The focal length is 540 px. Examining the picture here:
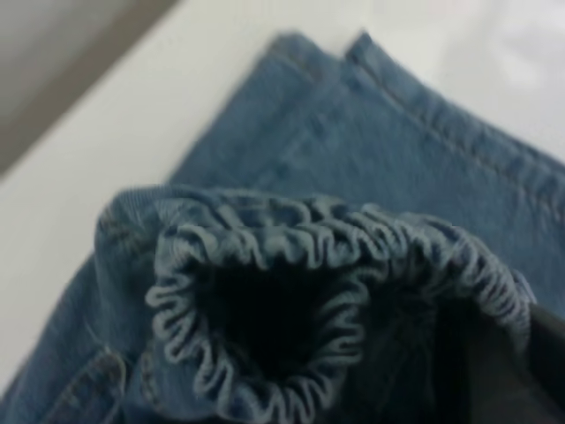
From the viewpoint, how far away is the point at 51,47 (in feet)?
0.92

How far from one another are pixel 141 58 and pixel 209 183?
0.239 feet

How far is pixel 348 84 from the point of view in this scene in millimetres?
286

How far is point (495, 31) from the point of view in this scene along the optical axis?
12.03 inches

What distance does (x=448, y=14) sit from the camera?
0.994 ft

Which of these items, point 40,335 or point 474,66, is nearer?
point 40,335

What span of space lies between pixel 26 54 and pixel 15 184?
7.2 centimetres

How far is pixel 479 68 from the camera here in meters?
0.30

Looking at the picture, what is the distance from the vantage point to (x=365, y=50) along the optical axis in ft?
0.95

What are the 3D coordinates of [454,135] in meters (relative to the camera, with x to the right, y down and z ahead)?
(0.088, -0.044, 0.288)

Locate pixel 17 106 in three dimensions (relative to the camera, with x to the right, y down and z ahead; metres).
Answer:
(-0.134, -0.056, 0.271)

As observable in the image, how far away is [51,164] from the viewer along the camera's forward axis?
25.6cm

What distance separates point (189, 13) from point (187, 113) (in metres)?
0.06

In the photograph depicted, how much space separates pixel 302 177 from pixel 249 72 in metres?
0.06

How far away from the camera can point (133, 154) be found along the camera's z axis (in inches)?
10.32

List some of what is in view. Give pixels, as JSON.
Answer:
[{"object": "waistband", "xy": [291, 265]}]
